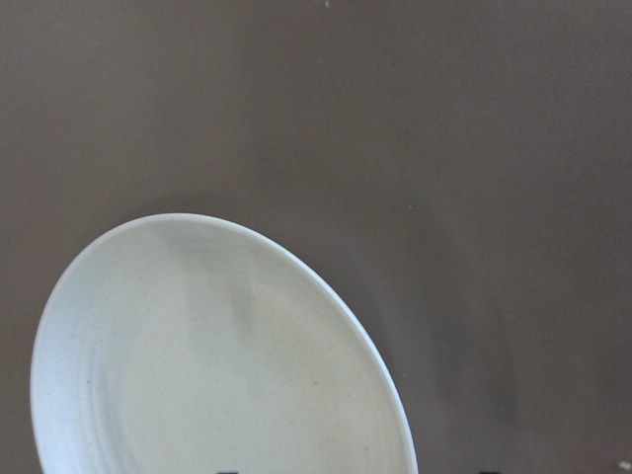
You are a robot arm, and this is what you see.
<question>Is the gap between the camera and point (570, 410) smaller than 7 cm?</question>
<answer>no</answer>
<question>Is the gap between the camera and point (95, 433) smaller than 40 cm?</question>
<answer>yes</answer>
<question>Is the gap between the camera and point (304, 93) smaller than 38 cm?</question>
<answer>yes</answer>
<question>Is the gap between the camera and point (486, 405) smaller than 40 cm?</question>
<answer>yes</answer>
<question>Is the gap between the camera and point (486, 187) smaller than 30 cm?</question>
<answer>yes</answer>
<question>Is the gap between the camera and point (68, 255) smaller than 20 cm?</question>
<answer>no</answer>
